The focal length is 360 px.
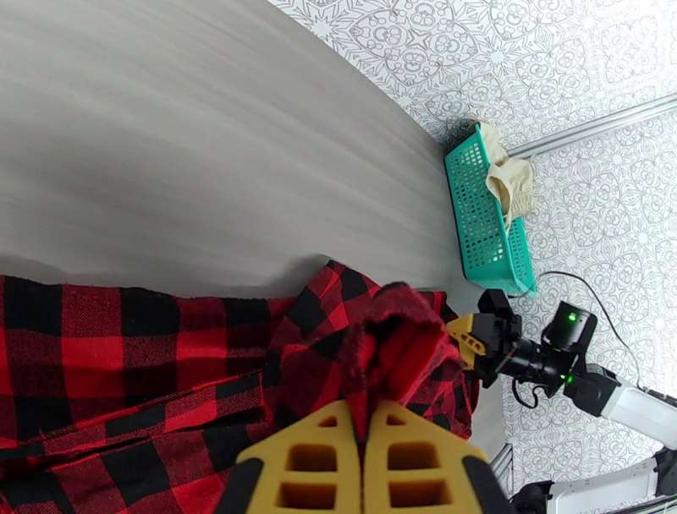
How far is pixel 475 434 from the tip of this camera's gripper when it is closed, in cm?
61.5

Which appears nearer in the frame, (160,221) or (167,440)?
(167,440)

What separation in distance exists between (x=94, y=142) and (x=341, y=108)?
368 mm

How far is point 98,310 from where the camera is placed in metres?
0.154

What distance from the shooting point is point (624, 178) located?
659 millimetres

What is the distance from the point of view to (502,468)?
64.9cm

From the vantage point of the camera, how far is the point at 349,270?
356 millimetres

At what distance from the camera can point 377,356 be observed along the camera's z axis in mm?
91

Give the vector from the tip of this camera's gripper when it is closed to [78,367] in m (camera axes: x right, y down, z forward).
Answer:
(-0.148, 0.014, 0.047)

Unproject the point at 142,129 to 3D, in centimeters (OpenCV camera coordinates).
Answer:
(-15.7, -9.2, 22.2)

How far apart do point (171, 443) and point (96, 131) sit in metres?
0.213

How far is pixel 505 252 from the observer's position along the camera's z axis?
60.7 centimetres

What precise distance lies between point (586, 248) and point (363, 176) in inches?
23.97

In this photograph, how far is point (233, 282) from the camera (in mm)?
264

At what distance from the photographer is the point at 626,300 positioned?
24.78 inches

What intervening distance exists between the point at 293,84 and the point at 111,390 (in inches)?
15.29

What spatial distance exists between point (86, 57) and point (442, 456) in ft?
1.049

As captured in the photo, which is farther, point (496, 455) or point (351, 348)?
point (496, 455)

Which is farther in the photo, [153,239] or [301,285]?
[301,285]

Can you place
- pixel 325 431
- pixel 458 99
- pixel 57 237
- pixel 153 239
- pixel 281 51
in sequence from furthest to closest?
pixel 458 99 > pixel 281 51 > pixel 153 239 > pixel 57 237 > pixel 325 431

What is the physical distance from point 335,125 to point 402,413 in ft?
1.429

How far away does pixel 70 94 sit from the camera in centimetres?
16.9

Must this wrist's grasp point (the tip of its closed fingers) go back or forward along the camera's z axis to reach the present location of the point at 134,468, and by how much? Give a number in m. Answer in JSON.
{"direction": "forward", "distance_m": 0.052}

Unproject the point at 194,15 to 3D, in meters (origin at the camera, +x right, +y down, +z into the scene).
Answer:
(-0.168, -0.253, 0.286)

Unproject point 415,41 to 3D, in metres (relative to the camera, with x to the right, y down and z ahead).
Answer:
(0.106, -0.339, 0.491)

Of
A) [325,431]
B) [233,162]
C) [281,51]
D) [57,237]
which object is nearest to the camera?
[325,431]

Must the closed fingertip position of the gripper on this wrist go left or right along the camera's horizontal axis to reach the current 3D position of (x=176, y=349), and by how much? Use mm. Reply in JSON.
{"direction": "left", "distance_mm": 109}
